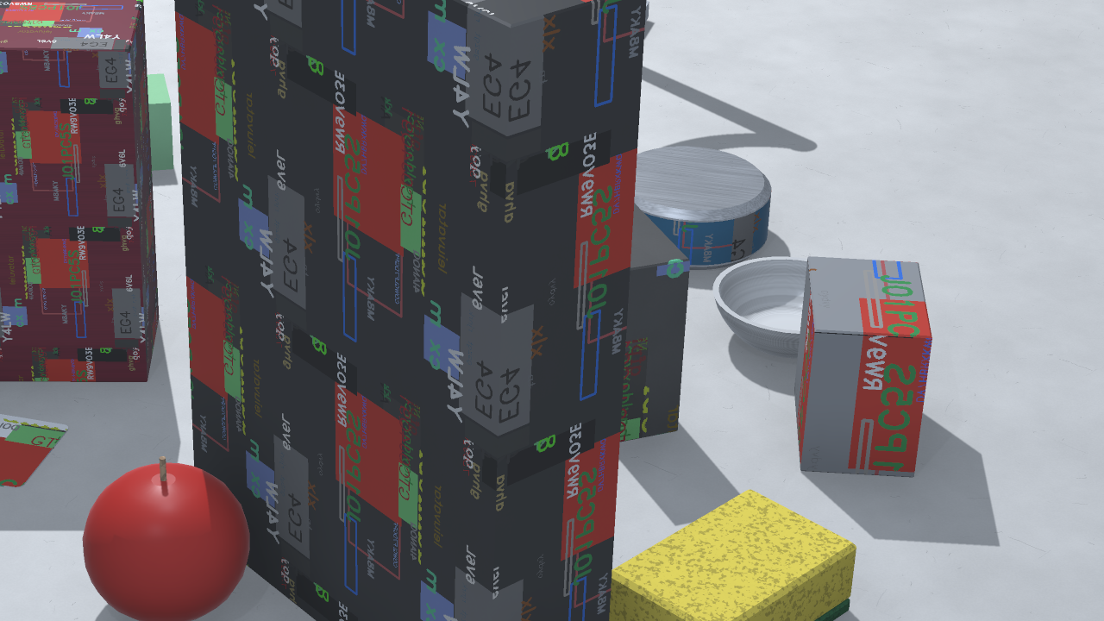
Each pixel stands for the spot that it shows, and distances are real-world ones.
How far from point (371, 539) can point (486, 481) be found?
91 mm

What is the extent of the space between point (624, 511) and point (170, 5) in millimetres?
629

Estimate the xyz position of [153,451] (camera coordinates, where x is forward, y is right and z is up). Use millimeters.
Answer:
(1076, -179, -63)

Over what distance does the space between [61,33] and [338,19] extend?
0.273m

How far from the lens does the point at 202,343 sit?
973 millimetres

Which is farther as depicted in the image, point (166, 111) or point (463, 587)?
point (166, 111)

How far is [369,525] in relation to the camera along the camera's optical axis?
0.914m

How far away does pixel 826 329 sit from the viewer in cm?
104.7

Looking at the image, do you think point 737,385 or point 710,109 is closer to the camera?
point 737,385

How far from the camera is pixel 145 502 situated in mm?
935

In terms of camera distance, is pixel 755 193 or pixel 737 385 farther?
pixel 755 193

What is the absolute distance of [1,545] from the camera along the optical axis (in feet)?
3.307

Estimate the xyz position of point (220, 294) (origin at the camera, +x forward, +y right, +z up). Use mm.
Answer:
(949, -132, 6)

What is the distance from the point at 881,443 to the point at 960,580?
0.277 ft

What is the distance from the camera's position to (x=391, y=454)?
88.7 centimetres

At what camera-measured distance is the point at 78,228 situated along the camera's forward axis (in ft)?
3.564

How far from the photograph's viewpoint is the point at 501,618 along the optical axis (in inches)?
34.29
